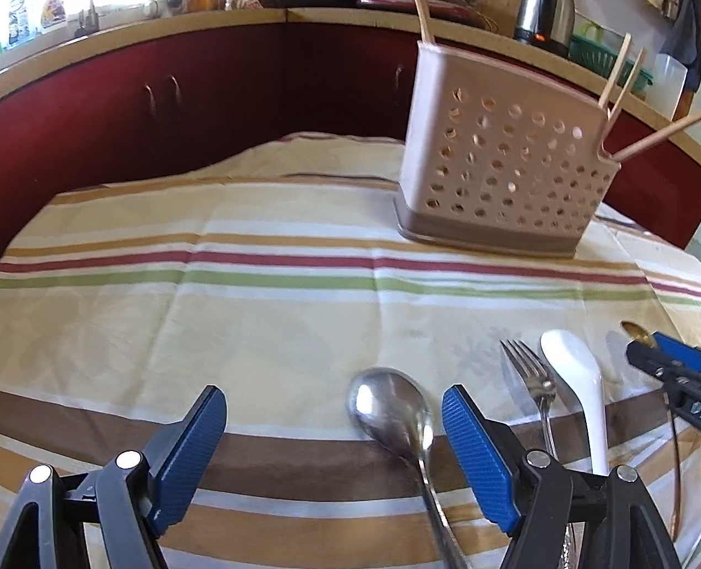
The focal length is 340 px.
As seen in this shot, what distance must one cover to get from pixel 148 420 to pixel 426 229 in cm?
22.5

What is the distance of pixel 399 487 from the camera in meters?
0.130

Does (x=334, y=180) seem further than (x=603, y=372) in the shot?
Yes

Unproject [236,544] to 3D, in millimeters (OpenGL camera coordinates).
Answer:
(-46, -107, -103)

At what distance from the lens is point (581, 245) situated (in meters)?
0.294

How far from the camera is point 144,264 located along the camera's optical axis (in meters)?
0.211

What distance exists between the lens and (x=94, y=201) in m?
0.271

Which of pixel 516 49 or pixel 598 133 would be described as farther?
pixel 516 49

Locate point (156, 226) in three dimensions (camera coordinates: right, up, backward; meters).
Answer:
(-0.158, 0.050, -0.243)

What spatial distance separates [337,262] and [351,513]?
15.7 cm

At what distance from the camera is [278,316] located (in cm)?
19.1

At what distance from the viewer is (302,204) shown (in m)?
0.277

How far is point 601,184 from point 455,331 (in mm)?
187

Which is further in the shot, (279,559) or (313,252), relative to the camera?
(313,252)

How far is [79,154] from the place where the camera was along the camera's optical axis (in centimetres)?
38.6

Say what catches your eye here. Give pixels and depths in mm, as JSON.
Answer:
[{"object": "steel spoon", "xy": [389, 411], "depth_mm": 147}]

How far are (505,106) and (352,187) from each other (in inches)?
6.41

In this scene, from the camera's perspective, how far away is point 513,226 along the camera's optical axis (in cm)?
24.4
